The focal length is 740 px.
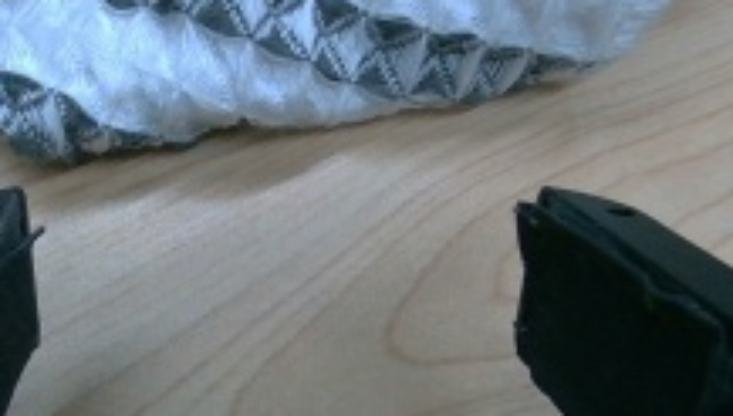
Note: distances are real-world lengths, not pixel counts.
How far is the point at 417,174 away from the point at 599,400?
2.18 inches

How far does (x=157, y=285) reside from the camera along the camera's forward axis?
4.47 inches

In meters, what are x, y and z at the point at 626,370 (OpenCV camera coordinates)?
(0.028, 0.018, 0.085)

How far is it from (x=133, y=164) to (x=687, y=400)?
0.089 metres

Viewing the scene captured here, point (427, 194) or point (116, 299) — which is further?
point (427, 194)

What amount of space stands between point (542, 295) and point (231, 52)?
0.060 metres

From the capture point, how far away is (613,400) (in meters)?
0.088

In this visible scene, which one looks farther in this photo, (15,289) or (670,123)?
(670,123)

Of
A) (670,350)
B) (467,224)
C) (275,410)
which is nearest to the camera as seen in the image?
(670,350)

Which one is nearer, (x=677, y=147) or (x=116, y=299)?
(x=116, y=299)

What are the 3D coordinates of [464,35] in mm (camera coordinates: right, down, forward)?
(15, -28, 129)

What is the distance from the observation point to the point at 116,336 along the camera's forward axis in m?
0.108

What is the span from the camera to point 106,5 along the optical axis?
122 millimetres

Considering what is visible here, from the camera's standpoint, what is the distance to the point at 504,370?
12.0 centimetres

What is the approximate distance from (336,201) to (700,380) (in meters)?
0.067

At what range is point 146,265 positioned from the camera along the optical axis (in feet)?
0.377

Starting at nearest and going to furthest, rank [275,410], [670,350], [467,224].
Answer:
[670,350]
[275,410]
[467,224]

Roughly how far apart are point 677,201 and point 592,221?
0.186 ft

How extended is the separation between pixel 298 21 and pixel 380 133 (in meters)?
0.026

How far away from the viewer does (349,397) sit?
0.367 ft

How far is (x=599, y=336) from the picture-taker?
0.292ft

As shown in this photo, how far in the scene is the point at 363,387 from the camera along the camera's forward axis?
113 millimetres

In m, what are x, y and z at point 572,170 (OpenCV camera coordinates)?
(0.036, -0.006, 0.141)
